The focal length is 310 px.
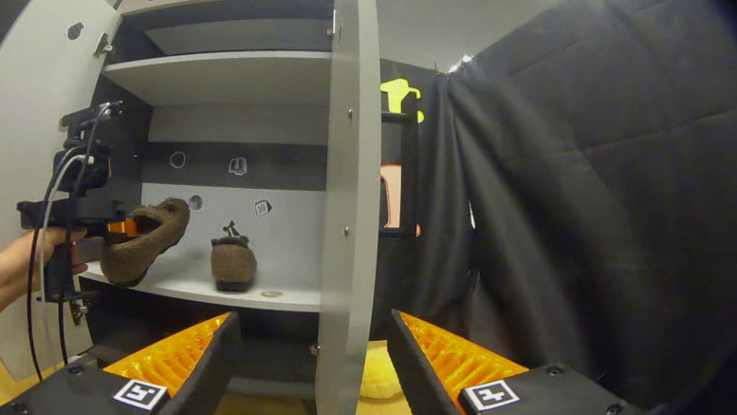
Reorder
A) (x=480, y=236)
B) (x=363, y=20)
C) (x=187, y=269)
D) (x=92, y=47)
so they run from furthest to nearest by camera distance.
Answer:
(x=480, y=236) > (x=187, y=269) > (x=92, y=47) > (x=363, y=20)

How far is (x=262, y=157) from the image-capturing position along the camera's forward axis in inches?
26.62

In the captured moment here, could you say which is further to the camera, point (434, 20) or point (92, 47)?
point (434, 20)

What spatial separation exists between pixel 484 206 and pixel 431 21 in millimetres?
1185

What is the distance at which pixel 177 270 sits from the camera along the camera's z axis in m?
0.528

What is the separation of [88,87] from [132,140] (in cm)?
22.3

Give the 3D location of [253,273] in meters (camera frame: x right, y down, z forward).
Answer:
(-0.197, 0.136, 0.497)

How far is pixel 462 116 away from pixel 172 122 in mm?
1177

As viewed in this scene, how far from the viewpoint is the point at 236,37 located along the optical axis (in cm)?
56.1

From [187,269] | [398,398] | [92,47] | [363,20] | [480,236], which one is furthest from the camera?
[480,236]

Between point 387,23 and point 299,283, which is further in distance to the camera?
point 387,23

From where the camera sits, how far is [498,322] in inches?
39.26

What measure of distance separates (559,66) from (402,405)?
120.9 centimetres

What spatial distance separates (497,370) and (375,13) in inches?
10.48

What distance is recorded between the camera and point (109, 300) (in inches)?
17.23

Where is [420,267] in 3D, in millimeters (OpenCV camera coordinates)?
(214, 271, 1193)

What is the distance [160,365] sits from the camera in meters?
0.081

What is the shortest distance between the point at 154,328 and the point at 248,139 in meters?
0.574

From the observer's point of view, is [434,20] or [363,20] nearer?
[363,20]

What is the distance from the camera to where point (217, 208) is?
2.154ft

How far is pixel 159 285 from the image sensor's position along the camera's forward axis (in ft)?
1.358

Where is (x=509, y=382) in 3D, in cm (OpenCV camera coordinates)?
(5.1, 6.6, 7.9)

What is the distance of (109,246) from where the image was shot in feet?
1.072
